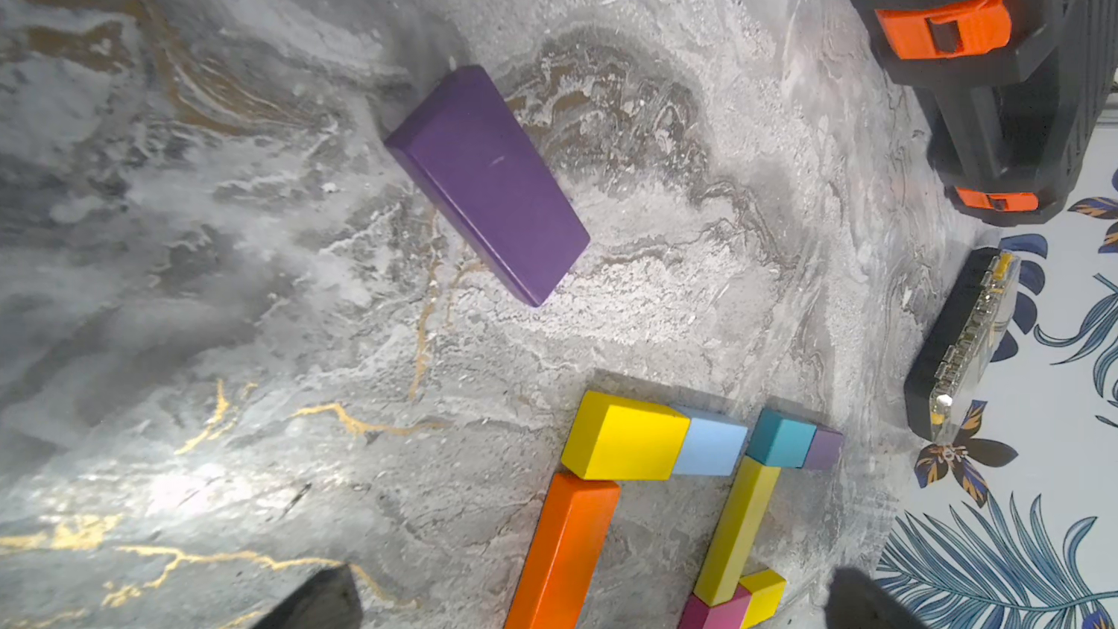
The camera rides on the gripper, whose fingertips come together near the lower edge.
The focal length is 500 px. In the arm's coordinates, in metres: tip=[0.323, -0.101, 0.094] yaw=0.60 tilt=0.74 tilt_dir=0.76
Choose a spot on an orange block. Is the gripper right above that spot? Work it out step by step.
Orange block: pixel (580, 503)
Spot straight below the gripper: (410, 418)
Error right in the picture: about 0.056 m
Error up in the picture: about -0.051 m
Picture right, in the arm's axes = (cos(yaw), sin(yaw)) = (cos(0.60), sin(0.60)) = (0.825, 0.565)
Picture up, in the arm's axes = (-sin(yaw), cos(yaw)) = (-0.565, 0.825)
Move = error right * picture right + error up * picture up = 0.056 * (0.825, 0.565) + (-0.051) * (-0.565, 0.825) = (0.075, -0.010) m
Goal = tip + move = (0.323, -0.101) + (0.075, -0.010) = (0.398, -0.111) m
Distance to move = sqrt(0.075^2 + (-0.010)^2) = 0.076 m
Lined up (within 0.02 m)? 0.076 >= 0.02, so no
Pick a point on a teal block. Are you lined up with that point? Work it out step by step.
Teal block: pixel (778, 447)
Spot straight below the gripper: (410, 418)
Error right in the picture: about 0.215 m
Error up in the picture: about -0.100 m
Picture right, in the arm's axes = (cos(yaw), sin(yaw)) = (cos(0.60), sin(0.60)) = (0.825, 0.565)
Picture up, in the arm's axes = (-sin(yaw), cos(yaw)) = (-0.565, 0.825)
Move = error right * picture right + error up * picture up = 0.215 * (0.825, 0.565) + (-0.100) * (-0.565, 0.825) = (0.234, 0.039) m
Goal = tip + move = (0.323, -0.101) + (0.234, 0.039) = (0.557, -0.062) m
Distance to move = sqrt(0.234^2 + 0.039^2) = 0.237 m
Lined up (within 0.02 m)? 0.237 >= 0.02, so no
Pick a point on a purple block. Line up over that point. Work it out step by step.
Purple block: pixel (460, 143)
Spot straight below the gripper: (410, 418)
Error right in the picture: about 0.017 m
Error up in the picture: about 0.076 m
Picture right, in the arm's axes = (cos(yaw), sin(yaw)) = (cos(0.60), sin(0.60)) = (0.825, 0.565)
Picture up, in the arm's axes = (-sin(yaw), cos(yaw)) = (-0.565, 0.825)
Move = error right * picture right + error up * picture up = 0.017 * (0.825, 0.565) + 0.076 * (-0.565, 0.825) = (-0.029, 0.072) m
Goal = tip + move = (0.323, -0.101) + (-0.029, 0.072) = (0.294, -0.029) m
Distance to move = sqrt((-0.029)^2 + 0.072^2) = 0.078 m
Lined up before the move (within 0.02 m)? 0.078 >= 0.02, so no
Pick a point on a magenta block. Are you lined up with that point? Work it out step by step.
Magenta block: pixel (709, 624)
Spot straight below the gripper: (410, 418)
Error right in the picture: about 0.160 m
Error up in the picture: about -0.199 m
Picture right, in the arm's axes = (cos(yaw), sin(yaw)) = (cos(0.60), sin(0.60)) = (0.825, 0.565)
Picture up, in the arm's axes = (-sin(yaw), cos(yaw)) = (-0.565, 0.825)
Move = error right * picture right + error up * picture up = 0.160 * (0.825, 0.565) + (-0.199) * (-0.565, 0.825) = (0.244, -0.074) m
Goal = tip + move = (0.323, -0.101) + (0.244, -0.074) = (0.567, -0.175) m
Distance to move = sqrt(0.244^2 + (-0.074)^2) = 0.255 m
Lined up (within 0.02 m)? 0.255 >= 0.02, so no
